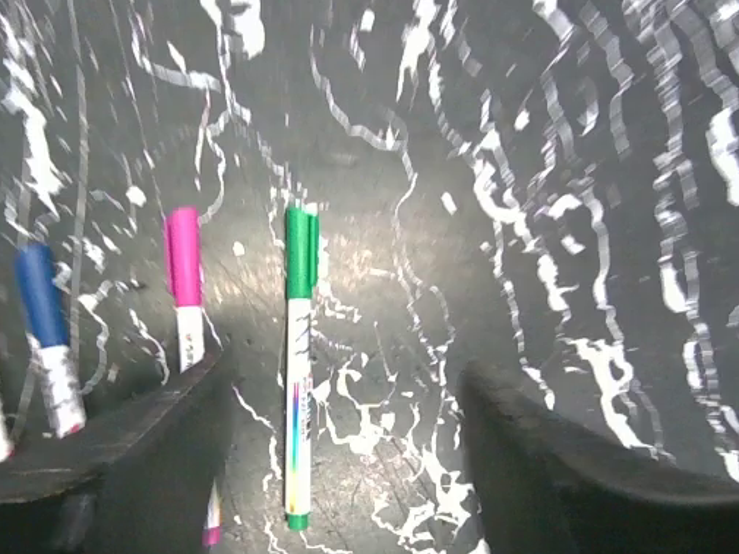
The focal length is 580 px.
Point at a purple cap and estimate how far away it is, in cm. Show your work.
Position in the image: (182, 234)
Endpoints: (180, 208), (184, 306)
Span in pixels = sqrt((184 - 180)^2 + (306 - 208)^2) = 98 px
Real span: about 4.1 cm
Depth = focal length * real span / span in pixels = 580 * 4.1 / 98 = 24.3 cm
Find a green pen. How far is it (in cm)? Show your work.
Position in the image: (303, 233)
Endpoints: (299, 529), (303, 206)
Span in pixels = sqrt((303 - 299)^2 + (529 - 206)^2) = 323 px
Real span: about 14.3 cm
Depth = focal length * real span / span in pixels = 580 * 14.3 / 323 = 25.7 cm
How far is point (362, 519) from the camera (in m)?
0.26
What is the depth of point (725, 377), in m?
0.31
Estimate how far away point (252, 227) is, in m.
0.26
